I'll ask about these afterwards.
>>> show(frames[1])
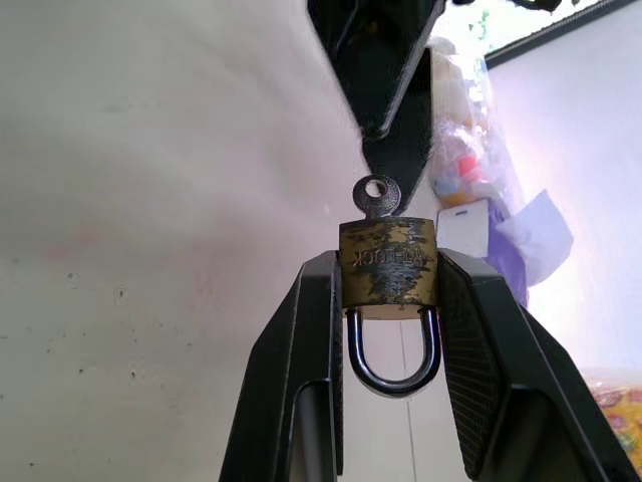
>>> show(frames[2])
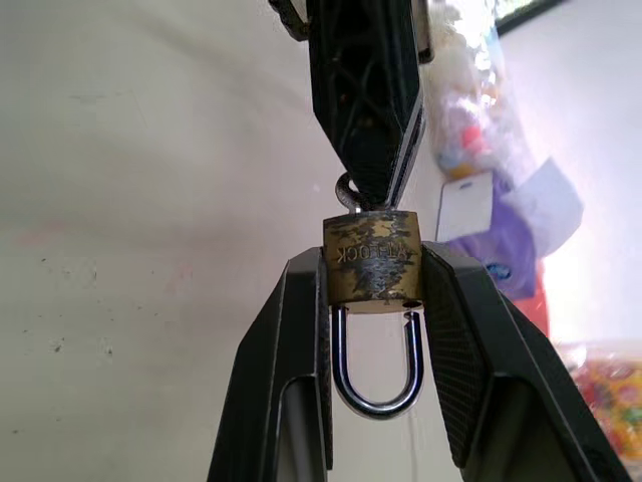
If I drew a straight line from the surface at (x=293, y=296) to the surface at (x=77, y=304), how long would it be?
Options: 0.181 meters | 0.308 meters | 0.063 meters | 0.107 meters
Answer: 0.107 meters
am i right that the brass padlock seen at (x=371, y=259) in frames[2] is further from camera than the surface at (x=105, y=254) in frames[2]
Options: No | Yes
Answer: No
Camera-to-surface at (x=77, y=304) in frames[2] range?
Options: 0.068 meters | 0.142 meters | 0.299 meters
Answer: 0.142 meters
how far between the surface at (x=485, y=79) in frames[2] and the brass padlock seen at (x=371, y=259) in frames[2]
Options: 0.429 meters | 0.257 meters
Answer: 0.429 meters
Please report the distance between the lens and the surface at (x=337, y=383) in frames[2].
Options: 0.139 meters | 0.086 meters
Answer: 0.086 meters
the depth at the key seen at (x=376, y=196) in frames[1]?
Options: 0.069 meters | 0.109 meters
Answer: 0.109 meters
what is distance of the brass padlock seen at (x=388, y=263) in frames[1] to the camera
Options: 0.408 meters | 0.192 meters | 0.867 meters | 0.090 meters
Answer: 0.090 meters
